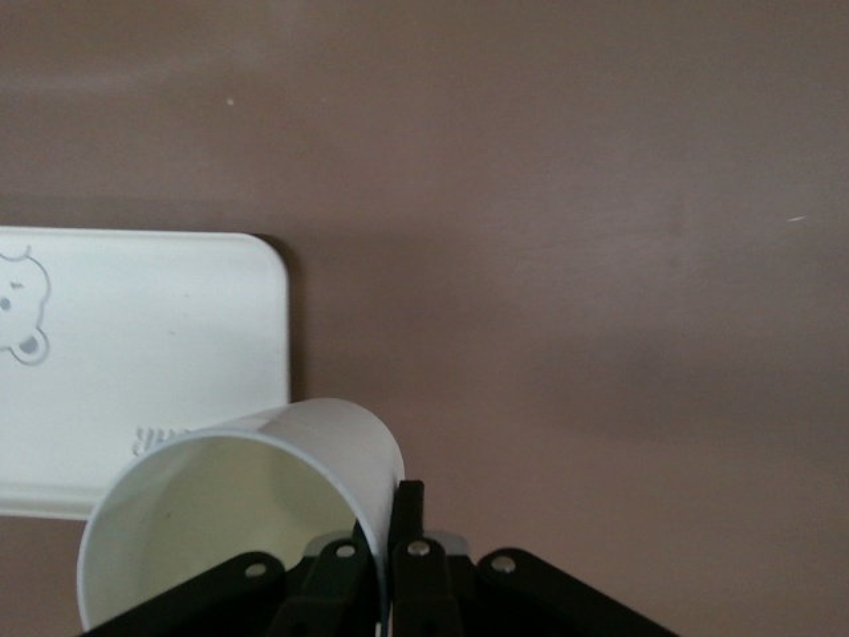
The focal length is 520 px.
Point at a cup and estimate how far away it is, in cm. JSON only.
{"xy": [269, 481], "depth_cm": 20.7}
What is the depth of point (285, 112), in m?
0.344
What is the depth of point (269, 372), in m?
0.368
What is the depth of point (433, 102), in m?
0.337
